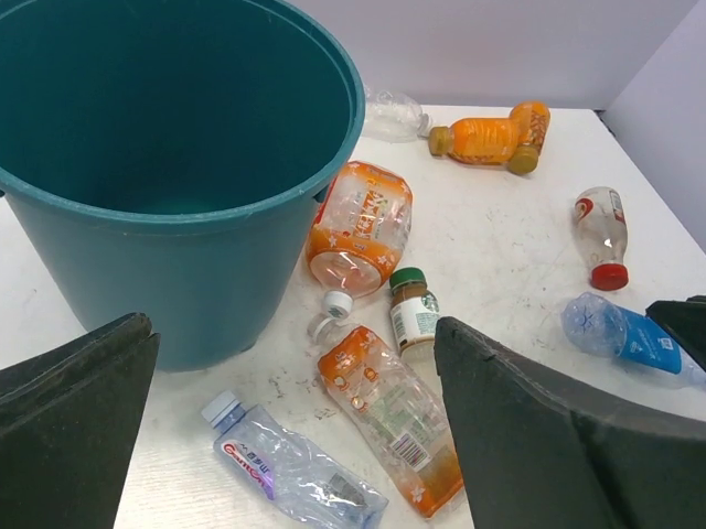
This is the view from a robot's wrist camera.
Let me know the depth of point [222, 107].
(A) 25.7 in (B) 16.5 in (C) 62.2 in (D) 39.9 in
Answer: B
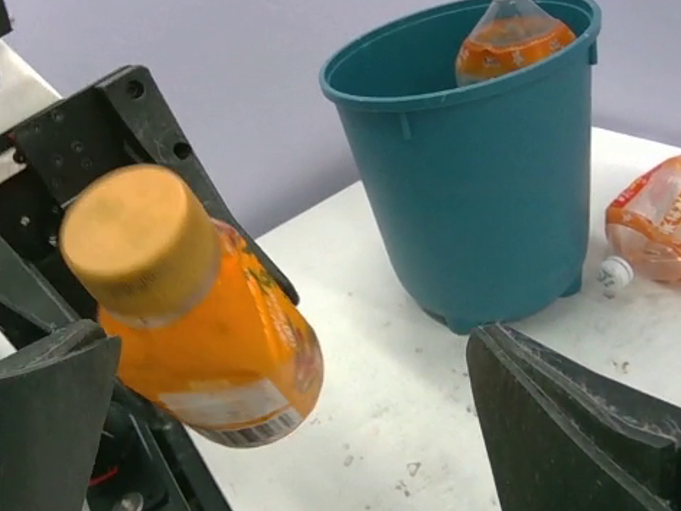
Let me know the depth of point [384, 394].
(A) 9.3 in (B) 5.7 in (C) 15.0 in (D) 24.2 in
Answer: D
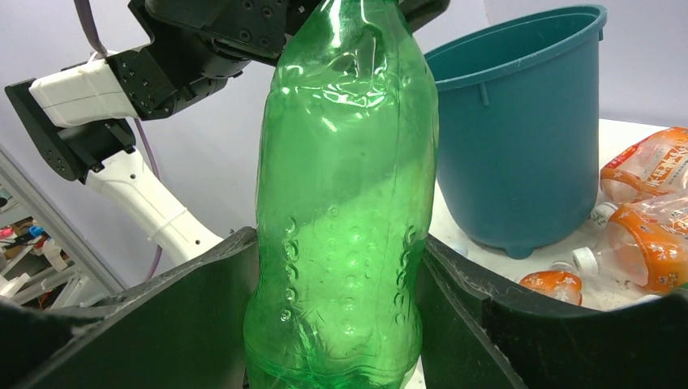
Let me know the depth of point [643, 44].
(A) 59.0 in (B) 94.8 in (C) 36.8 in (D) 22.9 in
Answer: D
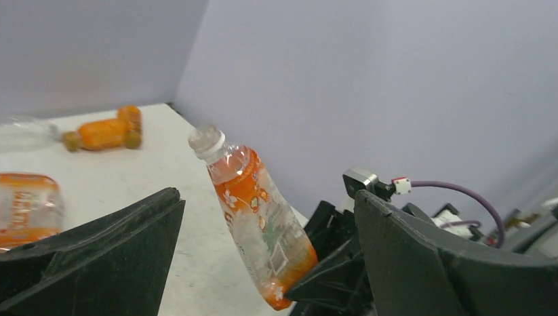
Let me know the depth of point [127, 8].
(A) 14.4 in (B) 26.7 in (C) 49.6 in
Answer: B
